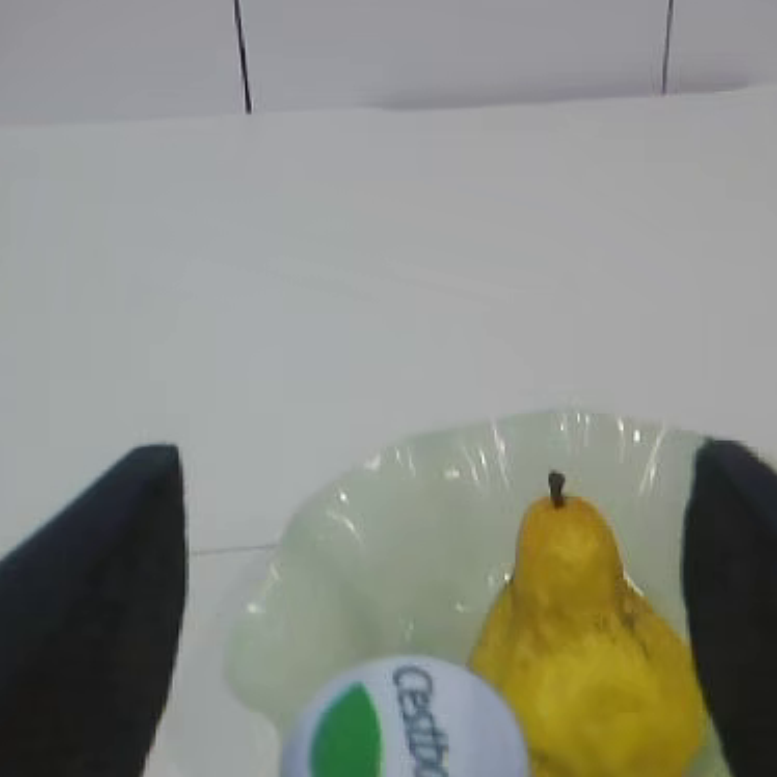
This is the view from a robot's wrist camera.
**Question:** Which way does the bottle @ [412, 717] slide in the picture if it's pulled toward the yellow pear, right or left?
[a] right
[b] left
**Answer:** a

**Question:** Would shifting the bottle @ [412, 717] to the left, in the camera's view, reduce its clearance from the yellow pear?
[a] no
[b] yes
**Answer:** a

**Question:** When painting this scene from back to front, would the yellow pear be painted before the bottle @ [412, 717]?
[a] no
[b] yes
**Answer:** b

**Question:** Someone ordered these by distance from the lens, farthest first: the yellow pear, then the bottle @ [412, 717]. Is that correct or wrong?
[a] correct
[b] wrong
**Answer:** a

